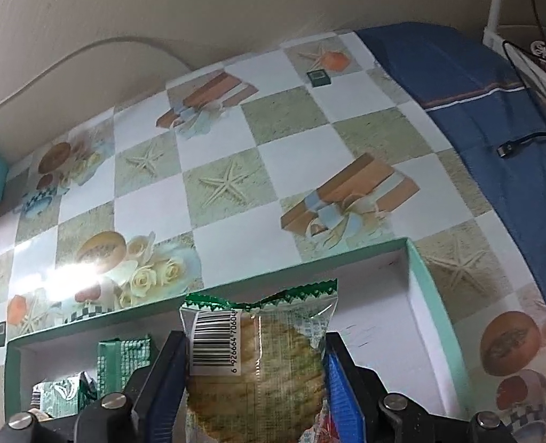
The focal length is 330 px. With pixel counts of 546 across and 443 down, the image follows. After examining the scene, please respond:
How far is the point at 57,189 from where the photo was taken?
0.29 metres

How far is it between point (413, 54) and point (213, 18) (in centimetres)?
22.4

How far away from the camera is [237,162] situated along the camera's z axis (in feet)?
0.85

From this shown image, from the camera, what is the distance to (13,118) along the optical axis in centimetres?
29.0

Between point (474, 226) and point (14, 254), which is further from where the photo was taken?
point (14, 254)

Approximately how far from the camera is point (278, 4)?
310 mm

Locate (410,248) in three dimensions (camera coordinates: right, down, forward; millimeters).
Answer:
(77, 14, 171)

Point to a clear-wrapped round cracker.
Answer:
(258, 389)

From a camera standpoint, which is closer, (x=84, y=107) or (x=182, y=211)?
(x=182, y=211)

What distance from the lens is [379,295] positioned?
0.19 m

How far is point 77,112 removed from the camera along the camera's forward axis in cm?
32.6

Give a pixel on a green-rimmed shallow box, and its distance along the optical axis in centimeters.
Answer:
(432, 298), 16.0 centimeters

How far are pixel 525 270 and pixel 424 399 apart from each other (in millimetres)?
118

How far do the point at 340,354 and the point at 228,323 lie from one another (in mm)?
41

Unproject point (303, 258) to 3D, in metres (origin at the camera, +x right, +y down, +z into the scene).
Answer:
(0.019, 0.023, 0.208)

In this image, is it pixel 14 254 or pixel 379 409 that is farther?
pixel 14 254

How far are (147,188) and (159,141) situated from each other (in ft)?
0.19

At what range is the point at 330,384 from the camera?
100 mm

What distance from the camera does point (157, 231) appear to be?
0.775 feet
